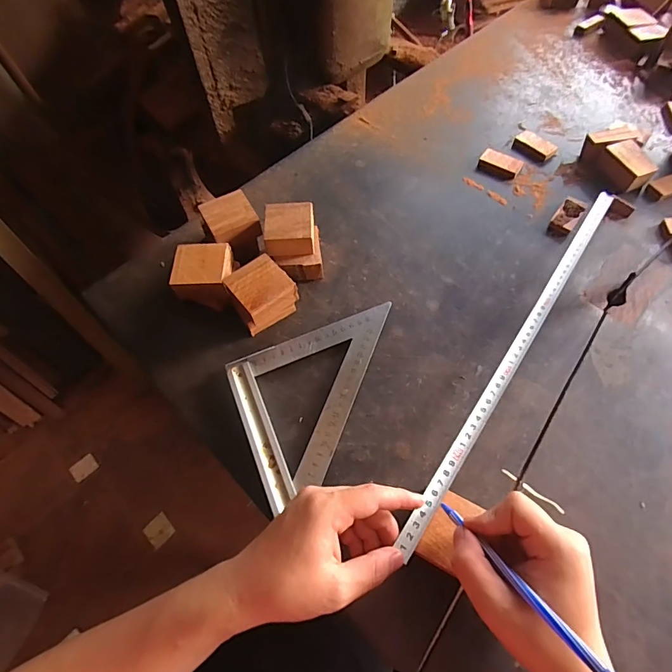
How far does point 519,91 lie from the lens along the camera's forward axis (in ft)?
2.145

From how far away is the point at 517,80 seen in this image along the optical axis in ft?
2.193

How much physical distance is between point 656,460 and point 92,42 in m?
1.418

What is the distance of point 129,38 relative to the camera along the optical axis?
94.6cm

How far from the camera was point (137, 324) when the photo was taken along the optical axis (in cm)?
47.1

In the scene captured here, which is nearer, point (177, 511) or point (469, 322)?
point (469, 322)

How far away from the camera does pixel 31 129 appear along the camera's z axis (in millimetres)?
1046

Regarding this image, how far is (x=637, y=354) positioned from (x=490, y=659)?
322 millimetres

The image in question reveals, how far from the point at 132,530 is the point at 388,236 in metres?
1.123

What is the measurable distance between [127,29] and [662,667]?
1.358m

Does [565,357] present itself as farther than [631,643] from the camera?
Yes

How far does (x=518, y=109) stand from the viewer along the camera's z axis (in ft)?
2.065

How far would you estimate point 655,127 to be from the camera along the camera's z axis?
23.52 inches

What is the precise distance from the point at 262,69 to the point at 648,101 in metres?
0.633

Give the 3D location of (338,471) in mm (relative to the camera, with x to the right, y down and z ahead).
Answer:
(2, 126, 373)

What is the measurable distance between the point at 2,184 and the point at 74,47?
0.394 m

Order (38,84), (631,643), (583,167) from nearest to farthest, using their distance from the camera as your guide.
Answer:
1. (631,643)
2. (583,167)
3. (38,84)

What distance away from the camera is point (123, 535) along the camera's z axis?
1137mm

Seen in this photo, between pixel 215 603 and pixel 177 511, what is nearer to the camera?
pixel 215 603

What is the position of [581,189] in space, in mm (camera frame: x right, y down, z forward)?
(329, -196, 542)

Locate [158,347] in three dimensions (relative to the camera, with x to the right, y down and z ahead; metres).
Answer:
(-0.202, 0.013, 0.461)

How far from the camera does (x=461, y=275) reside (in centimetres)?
48.0

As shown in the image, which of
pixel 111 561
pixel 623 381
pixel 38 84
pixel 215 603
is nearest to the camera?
pixel 215 603
